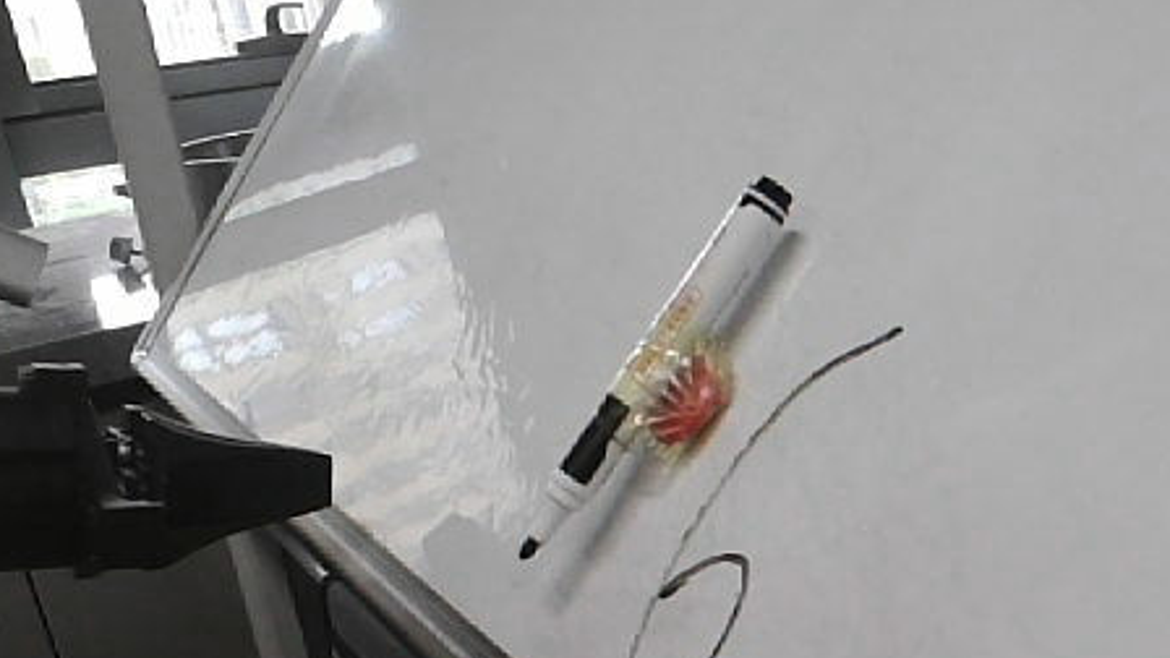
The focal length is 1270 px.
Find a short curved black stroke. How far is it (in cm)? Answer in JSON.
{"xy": [672, 580], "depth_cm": 38.2}
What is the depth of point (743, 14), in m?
0.48
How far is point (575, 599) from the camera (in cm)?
41.5
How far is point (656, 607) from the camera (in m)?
0.38
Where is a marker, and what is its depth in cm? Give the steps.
Pixel: (740, 244)
Opposite edges: (524, 556), (782, 188)
Size in pixels = sqrt((782 - 524)**2 + (556 - 188)**2) = 449 px
True size ~ 14.0 cm
Distance = focal length * true size / size in pixels = 1270 * 14.0 / 449 = 39.6 cm
